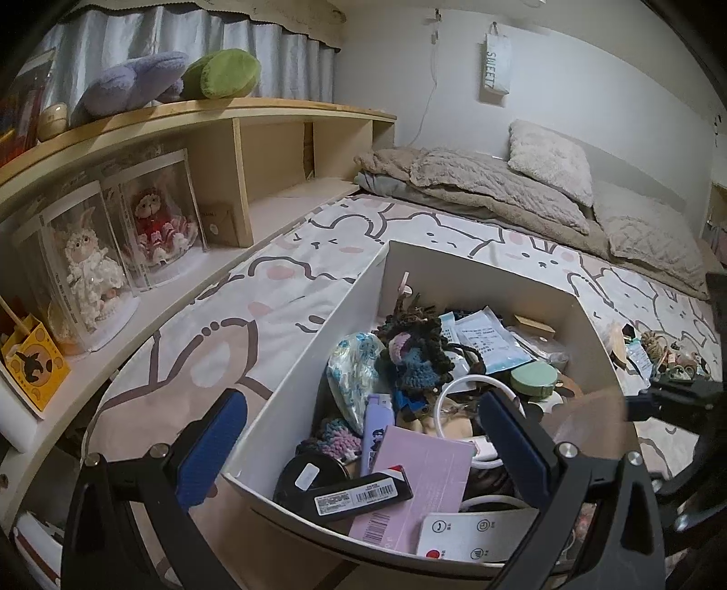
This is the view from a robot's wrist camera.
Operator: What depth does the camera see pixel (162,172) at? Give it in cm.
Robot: 34.8 cm
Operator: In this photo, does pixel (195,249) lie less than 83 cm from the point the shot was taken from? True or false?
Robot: true
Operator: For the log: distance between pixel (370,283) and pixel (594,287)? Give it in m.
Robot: 0.617 m
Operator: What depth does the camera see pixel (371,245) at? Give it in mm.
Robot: 584 mm
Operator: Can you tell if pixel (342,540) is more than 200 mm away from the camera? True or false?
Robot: false
